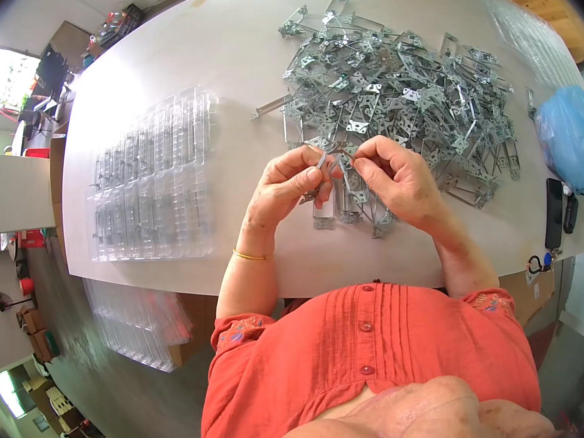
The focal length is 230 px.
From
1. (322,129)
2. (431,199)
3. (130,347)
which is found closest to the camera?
(431,199)

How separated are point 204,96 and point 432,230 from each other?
0.46 metres

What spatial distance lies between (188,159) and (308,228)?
0.27m

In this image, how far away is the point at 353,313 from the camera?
26.0 centimetres

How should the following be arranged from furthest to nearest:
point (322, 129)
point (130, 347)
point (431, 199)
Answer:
point (130, 347) > point (322, 129) > point (431, 199)

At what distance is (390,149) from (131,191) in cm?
52.0

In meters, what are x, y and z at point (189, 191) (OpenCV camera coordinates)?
(-0.195, -0.053, 0.412)

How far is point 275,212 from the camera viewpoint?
307mm

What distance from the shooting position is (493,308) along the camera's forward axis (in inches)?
8.55

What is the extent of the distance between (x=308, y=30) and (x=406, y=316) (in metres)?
0.55

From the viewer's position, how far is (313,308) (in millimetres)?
278

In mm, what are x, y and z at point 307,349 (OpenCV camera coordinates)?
(17, 145, 230)

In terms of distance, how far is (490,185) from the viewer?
0.982 ft

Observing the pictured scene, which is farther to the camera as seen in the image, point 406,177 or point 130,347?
point 130,347

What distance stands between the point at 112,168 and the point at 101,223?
15.2cm

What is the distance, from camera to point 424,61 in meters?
0.32

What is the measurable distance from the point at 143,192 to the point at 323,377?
18.80 inches

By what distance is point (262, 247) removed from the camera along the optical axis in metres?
0.35

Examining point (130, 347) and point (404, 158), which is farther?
point (130, 347)

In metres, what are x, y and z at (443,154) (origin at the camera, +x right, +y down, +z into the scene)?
(0.250, -0.109, 0.314)

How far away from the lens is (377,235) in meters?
0.35

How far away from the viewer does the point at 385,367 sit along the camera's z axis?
19.1cm
